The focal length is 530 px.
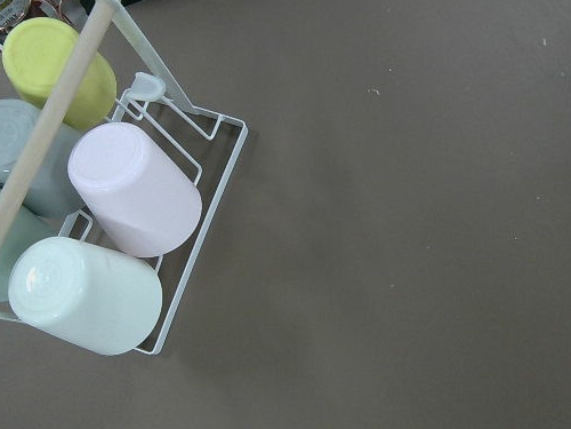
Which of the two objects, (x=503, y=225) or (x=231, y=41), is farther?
(x=231, y=41)

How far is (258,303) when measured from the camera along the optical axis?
46.9cm

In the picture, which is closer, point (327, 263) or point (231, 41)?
point (327, 263)

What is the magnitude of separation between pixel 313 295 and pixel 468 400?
15.2cm

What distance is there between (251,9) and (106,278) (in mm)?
342

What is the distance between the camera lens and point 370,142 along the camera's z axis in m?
0.497

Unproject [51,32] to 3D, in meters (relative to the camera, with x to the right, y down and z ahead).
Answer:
(-0.166, -0.129, 0.384)

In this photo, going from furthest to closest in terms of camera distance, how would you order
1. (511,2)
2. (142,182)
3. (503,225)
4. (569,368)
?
(511,2)
(503,225)
(569,368)
(142,182)

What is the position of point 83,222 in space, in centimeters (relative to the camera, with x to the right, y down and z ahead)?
(-19.3, 0.8, 51.5)

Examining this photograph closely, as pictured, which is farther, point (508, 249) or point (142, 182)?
point (508, 249)

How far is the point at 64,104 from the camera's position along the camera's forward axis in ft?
1.163

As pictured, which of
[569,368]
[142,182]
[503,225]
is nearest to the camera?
[142,182]

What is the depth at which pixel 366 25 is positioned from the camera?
0.533 meters

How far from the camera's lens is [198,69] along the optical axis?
21.50 inches

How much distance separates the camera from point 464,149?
1.581 feet

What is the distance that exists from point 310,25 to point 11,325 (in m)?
0.407

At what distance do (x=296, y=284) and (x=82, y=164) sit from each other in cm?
20.8

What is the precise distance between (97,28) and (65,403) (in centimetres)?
31.7

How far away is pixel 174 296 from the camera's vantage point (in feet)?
1.562

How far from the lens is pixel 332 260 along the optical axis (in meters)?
0.471

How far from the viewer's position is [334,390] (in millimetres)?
439

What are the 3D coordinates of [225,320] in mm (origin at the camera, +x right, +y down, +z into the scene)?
(-53, 94, 469)

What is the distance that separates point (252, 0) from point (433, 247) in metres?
0.317
